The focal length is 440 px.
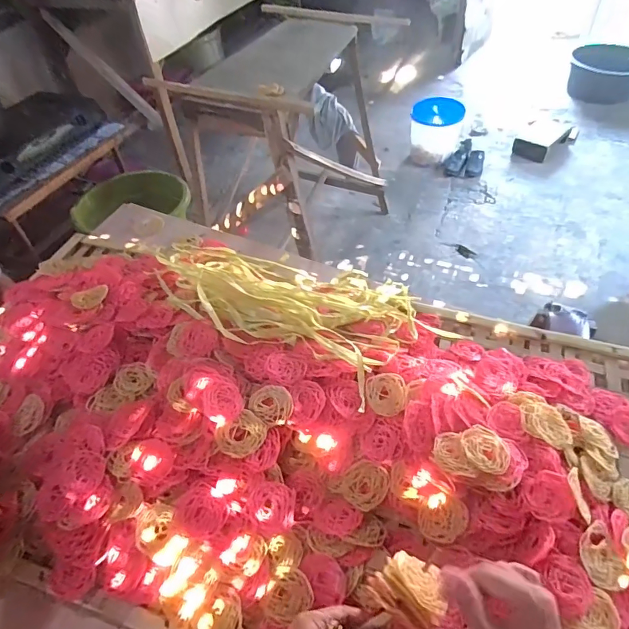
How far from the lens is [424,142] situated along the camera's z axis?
2.668 meters

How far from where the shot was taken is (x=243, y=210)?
1462 mm

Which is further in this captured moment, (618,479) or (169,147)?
(169,147)

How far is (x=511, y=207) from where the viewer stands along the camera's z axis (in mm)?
2412

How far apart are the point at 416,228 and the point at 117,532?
200.2cm

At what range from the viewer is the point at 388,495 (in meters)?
0.599

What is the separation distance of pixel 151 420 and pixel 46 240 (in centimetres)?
193.2

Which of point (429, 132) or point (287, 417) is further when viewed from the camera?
point (429, 132)

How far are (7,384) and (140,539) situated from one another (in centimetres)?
39.2

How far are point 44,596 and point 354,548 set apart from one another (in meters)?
0.403

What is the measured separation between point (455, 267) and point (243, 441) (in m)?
1.701

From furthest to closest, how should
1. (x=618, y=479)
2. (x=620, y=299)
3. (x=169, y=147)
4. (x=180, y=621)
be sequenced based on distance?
1. (x=169, y=147)
2. (x=620, y=299)
3. (x=618, y=479)
4. (x=180, y=621)

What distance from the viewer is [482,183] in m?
2.567

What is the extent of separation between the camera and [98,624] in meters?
0.551

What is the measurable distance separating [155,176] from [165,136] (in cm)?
60.8

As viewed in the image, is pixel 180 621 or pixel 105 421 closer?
pixel 180 621

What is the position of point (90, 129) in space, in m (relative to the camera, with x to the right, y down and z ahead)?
(-1.056, -0.870, 2.078)

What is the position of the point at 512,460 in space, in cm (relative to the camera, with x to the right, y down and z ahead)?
(26.9, 19.7, 59.7)

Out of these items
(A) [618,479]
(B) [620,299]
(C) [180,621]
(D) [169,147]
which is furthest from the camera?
(D) [169,147]

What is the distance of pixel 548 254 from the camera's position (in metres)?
2.100

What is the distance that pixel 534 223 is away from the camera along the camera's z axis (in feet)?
7.542

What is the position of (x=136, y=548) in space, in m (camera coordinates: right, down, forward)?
(-0.227, 0.299, 0.564)

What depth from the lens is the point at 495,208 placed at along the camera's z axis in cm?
241.2
